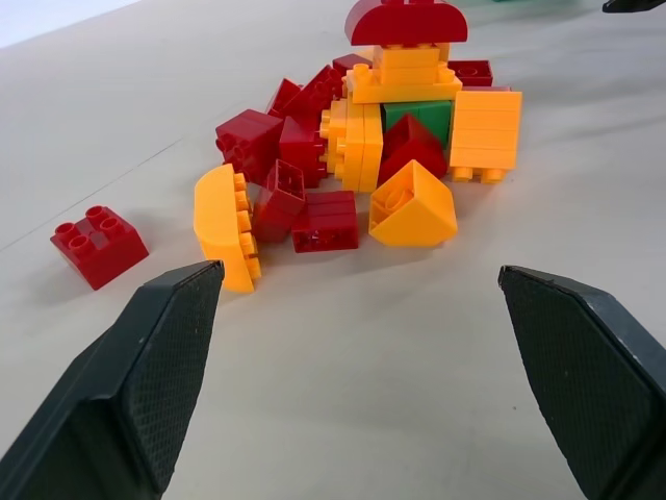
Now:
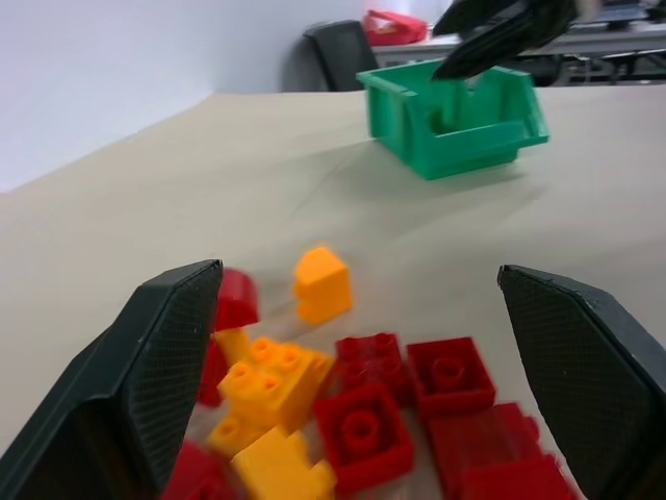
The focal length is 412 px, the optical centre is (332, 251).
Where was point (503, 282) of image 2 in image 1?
on the gripper
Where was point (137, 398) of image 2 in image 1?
on the gripper
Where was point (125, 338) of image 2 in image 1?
on the gripper
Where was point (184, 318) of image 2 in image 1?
on the gripper
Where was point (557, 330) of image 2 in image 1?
on the gripper
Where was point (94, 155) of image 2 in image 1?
out of view
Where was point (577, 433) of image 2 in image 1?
on the gripper
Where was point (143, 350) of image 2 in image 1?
on the gripper
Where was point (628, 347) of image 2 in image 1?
on the gripper
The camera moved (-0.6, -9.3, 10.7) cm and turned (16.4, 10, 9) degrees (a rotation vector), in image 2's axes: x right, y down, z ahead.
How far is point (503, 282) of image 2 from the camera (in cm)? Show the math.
Match in image 1: it moves with the camera, so can't triangulate
Depth by eye ≈ 10.2 cm
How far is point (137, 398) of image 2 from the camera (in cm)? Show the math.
Match in image 1: it moves with the camera, so can't triangulate
Depth by eye ≈ 5.9 cm
